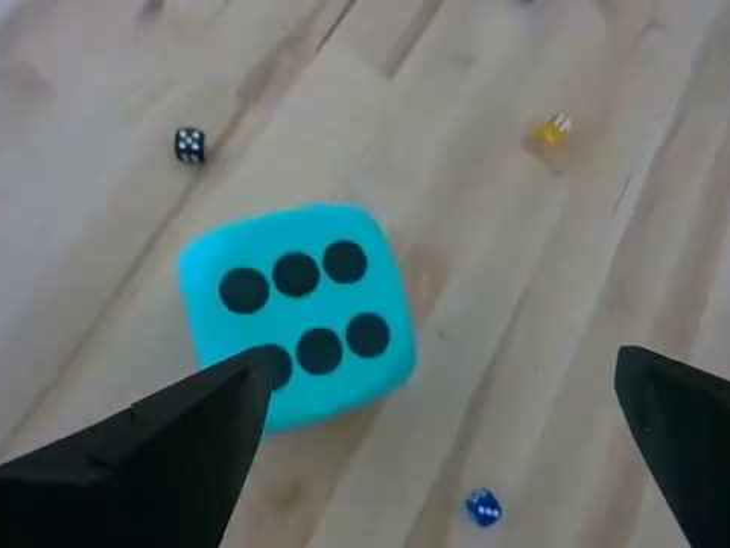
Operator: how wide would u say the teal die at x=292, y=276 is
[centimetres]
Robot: 7.7 centimetres
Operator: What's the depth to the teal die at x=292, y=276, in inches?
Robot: 7.1 inches
